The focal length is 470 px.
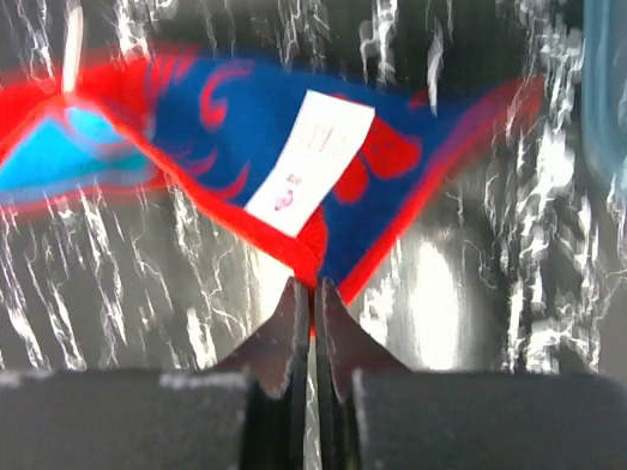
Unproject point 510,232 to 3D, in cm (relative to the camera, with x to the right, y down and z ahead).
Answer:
(15.5, -0.2, 36.8)

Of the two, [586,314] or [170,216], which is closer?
[586,314]

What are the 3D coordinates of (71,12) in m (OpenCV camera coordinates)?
(-0.216, -0.199, 0.413)

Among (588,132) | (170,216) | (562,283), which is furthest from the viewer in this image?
(170,216)

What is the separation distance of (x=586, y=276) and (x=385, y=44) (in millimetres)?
238

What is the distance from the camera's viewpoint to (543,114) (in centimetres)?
34.2

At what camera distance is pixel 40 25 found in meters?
0.424

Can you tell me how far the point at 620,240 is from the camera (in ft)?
1.149

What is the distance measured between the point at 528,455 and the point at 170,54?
0.429 meters

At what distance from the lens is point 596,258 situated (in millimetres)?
357

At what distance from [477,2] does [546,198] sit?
15.4 cm

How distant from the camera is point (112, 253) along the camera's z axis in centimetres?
46.4

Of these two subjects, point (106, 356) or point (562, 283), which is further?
point (106, 356)

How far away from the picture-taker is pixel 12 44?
435mm

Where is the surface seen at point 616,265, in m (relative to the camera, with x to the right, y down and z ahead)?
(0.233, 0.023, 0.355)

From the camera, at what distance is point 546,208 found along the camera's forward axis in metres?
0.357

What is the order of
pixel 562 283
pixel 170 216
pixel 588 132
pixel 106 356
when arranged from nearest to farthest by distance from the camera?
pixel 588 132 < pixel 562 283 < pixel 170 216 < pixel 106 356

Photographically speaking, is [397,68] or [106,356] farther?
[106,356]

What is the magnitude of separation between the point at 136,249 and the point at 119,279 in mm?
40

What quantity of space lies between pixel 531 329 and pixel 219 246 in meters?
0.277

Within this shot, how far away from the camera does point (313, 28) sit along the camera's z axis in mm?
368

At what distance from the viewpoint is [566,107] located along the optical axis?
33.7 cm

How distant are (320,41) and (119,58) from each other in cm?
17.9
